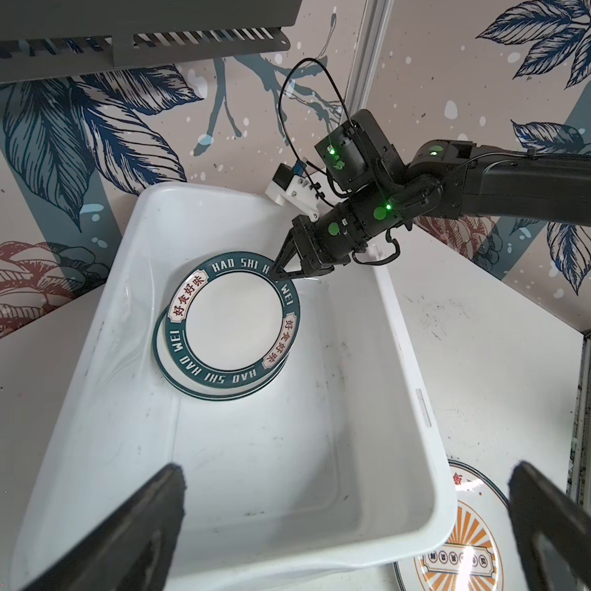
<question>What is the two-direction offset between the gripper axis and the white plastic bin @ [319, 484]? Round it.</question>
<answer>1 inch to the left, 12 inches down</answer>
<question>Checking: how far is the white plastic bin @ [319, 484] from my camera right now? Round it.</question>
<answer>16 inches</answer>
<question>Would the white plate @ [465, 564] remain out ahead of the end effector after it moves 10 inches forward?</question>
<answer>no</answer>
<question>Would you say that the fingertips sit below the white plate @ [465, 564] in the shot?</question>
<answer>no</answer>
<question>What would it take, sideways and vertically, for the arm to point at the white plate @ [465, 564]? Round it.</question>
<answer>6 inches to the right, 14 inches down</answer>
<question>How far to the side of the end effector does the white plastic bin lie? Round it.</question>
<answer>1 inch to the left</answer>
